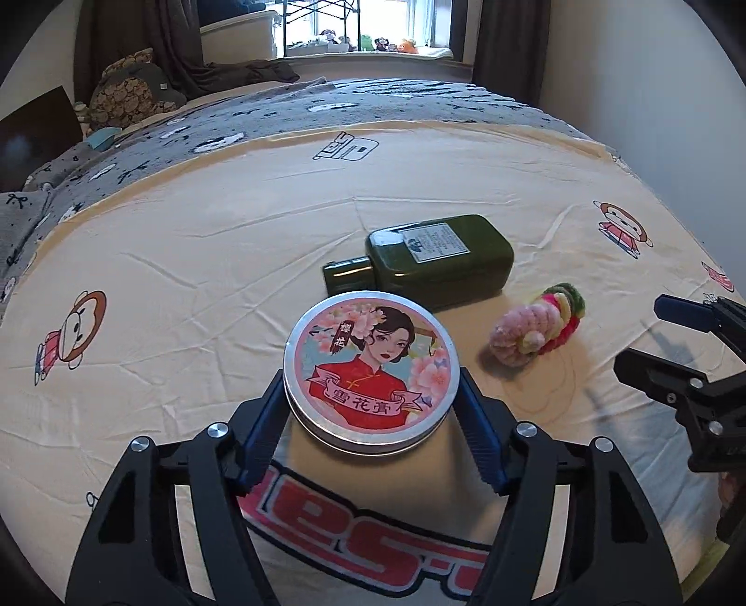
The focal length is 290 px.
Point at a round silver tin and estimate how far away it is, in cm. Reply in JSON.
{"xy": [371, 382], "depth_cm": 9.9}
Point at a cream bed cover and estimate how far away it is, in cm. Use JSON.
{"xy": [203, 259], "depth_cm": 19.2}
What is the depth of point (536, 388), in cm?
12.7
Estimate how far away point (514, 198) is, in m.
0.249
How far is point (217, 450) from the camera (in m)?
0.065
